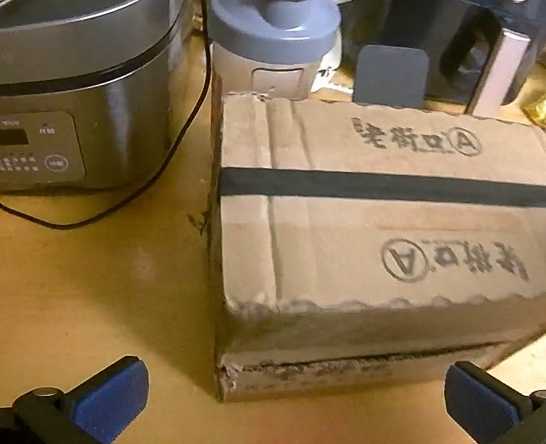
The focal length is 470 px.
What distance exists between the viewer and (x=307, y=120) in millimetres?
249

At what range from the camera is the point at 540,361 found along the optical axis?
1.199 ft

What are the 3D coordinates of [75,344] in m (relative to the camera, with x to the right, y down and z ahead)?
(-0.147, 0.088, 0.318)

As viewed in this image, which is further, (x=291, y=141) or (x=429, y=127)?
(x=429, y=127)

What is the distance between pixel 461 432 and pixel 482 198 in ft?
0.653

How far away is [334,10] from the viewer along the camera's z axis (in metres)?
0.298

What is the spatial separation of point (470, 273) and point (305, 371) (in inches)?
4.24

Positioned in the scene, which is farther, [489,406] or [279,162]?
[279,162]

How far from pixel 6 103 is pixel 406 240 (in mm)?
245

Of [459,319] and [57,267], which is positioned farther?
[57,267]

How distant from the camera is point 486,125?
274 millimetres

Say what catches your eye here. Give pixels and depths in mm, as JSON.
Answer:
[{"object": "shaker", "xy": [273, 36], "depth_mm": 273}, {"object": "cardboard box", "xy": [399, 233], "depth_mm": 216}]

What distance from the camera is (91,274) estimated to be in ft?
1.152

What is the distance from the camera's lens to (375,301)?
194 millimetres

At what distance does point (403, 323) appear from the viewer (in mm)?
210

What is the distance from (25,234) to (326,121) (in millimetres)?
269

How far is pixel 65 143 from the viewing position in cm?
29.5

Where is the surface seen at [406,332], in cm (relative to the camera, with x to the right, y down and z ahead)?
(6.5, 5.3, 21.9)
